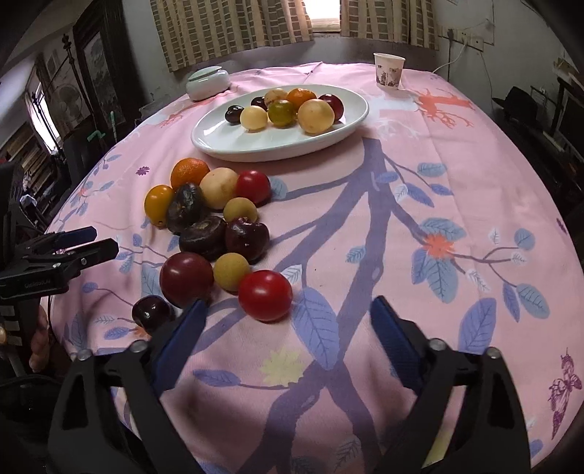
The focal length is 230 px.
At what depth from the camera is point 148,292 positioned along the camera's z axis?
160mm

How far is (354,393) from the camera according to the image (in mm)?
96

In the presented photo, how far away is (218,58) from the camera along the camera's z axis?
0.979 metres

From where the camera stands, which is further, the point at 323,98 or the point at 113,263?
the point at 323,98

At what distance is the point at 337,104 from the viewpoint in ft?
0.843

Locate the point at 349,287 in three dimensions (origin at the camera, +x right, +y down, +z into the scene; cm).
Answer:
(4.0, 3.2, 14.2)

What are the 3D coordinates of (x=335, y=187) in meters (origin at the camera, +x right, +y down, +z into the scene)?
(0.044, -0.048, 0.206)

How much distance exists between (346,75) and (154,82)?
1.510 m

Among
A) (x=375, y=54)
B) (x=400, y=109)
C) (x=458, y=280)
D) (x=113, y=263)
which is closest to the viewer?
(x=458, y=280)

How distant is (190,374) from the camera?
107mm

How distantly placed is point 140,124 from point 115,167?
0.799 feet

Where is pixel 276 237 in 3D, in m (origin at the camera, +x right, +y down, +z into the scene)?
(-0.010, -0.001, 0.179)

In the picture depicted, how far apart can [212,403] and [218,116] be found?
38.8cm

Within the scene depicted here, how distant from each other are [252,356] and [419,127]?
0.343 m

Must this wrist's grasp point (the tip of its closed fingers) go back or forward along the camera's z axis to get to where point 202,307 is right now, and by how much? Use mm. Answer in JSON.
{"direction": "back", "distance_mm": 20}

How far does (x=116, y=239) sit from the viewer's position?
0.693 feet

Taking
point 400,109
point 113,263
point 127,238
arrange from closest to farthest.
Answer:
point 113,263 → point 127,238 → point 400,109

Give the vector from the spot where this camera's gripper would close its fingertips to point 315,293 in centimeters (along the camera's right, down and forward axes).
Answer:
(1.6, 0.0, 1.5)

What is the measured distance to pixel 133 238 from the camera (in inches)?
8.07

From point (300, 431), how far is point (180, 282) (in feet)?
0.364

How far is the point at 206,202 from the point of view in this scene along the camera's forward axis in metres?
0.197

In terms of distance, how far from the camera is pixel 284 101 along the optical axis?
27.1 cm

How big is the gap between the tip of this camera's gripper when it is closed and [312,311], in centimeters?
1.8

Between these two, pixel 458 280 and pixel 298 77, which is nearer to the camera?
pixel 458 280

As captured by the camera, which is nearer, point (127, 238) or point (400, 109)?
point (127, 238)

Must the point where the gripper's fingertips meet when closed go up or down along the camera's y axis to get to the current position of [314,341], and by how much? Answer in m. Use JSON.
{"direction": "down", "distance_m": 0.024}

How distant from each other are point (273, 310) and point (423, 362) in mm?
84
